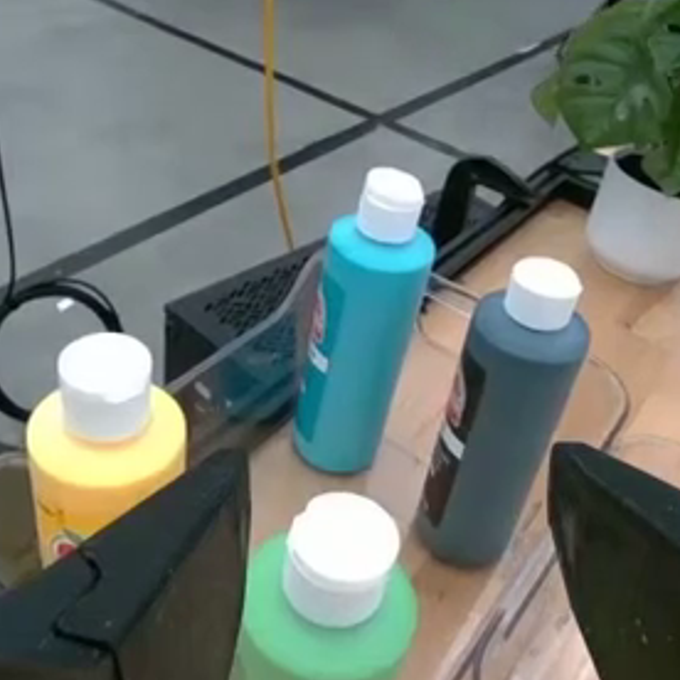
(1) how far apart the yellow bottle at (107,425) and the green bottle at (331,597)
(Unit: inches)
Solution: Somewhere around 3.4 in.
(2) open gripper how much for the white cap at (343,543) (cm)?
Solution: 2.6 cm
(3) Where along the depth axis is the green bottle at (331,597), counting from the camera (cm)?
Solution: 19.8 cm.
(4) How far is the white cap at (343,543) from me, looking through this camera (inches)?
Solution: The depth is 7.8 in.
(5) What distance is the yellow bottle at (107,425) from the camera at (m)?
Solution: Around 0.237 m.
